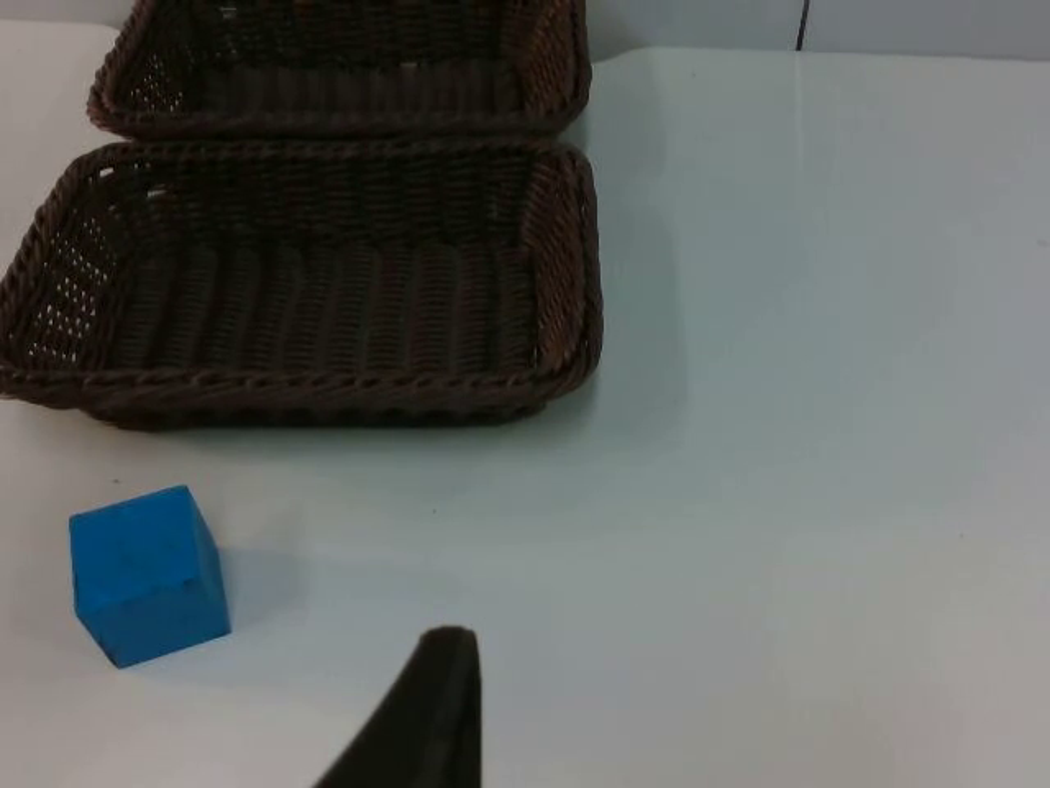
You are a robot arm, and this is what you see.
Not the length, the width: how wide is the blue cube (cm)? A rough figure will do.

6

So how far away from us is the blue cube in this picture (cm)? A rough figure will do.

41

